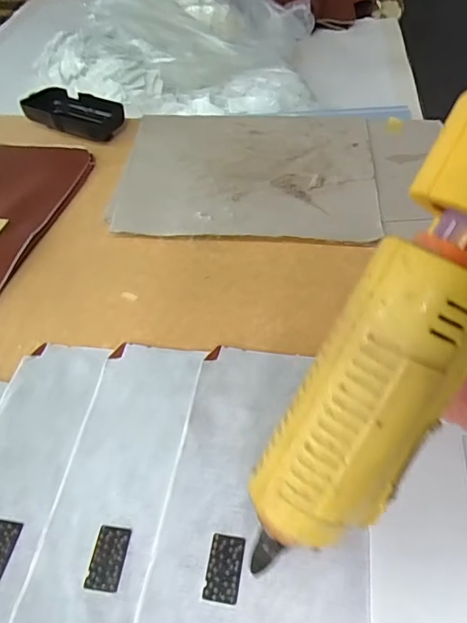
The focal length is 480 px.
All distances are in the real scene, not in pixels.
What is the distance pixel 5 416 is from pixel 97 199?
0.21 meters

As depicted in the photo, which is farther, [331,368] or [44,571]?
[44,571]

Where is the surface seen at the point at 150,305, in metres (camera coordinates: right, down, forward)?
(-0.060, -0.005, 0.343)

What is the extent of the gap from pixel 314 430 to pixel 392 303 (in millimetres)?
49

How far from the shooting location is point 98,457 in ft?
0.88

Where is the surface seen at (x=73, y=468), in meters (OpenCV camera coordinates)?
(-0.089, 0.087, 0.263)

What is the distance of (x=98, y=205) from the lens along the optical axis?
0.41m

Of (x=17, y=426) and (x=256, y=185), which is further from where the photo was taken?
(x=256, y=185)

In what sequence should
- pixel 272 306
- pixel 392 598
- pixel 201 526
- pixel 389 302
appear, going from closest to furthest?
pixel 389 302, pixel 392 598, pixel 201 526, pixel 272 306

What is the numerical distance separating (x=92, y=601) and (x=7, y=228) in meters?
0.29

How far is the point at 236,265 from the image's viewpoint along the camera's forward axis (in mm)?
365

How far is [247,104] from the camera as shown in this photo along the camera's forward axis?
0.60 meters

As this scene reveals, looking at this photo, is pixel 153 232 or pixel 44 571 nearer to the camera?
pixel 44 571

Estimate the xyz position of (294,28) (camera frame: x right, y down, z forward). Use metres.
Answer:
(0.085, -0.394, 0.664)

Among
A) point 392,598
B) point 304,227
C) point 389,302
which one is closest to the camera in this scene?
point 389,302

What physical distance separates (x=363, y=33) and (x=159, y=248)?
65.9 cm

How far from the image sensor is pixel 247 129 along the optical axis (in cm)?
48.1

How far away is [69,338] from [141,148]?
0.739 ft

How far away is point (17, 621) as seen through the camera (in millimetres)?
218

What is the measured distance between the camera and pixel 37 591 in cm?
22.6

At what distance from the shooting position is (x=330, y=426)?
0.16 metres

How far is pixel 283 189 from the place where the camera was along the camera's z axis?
41.9 centimetres

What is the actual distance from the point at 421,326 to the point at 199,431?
0.530 feet
